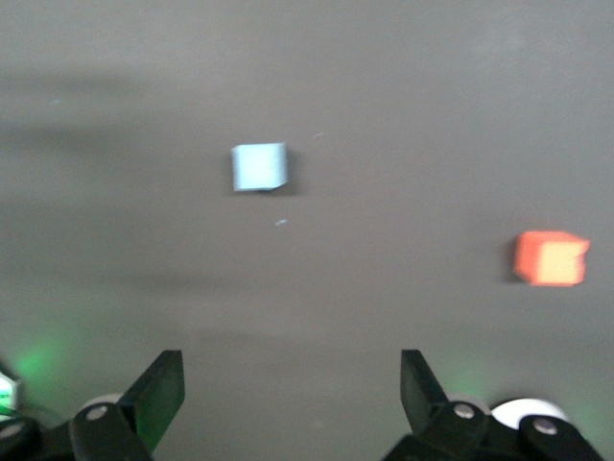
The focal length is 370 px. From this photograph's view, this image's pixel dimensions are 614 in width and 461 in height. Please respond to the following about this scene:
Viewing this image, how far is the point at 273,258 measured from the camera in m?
0.63

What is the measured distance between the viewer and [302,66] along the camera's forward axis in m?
0.55

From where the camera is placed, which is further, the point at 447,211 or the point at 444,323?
the point at 444,323

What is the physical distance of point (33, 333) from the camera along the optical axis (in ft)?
2.32

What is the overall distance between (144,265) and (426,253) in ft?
1.59

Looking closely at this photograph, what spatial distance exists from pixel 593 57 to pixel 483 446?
62.4cm

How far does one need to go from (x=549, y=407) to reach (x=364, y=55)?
657mm

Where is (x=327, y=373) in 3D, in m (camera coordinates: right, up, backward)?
(0.033, -0.256, -0.671)

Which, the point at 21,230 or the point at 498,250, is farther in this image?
the point at 21,230

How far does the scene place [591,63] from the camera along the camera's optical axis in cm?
51.6

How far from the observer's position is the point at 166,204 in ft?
2.04

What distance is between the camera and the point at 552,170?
1.823ft

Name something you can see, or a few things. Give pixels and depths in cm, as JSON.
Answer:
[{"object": "orange block", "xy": [549, 257], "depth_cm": 53.9}]

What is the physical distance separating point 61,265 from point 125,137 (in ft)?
0.88

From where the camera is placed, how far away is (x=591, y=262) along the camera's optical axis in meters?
0.58

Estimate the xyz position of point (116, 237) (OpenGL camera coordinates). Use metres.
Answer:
(-0.336, -0.010, -0.643)

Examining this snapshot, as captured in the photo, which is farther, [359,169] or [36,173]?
[36,173]

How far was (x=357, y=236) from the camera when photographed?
606 mm
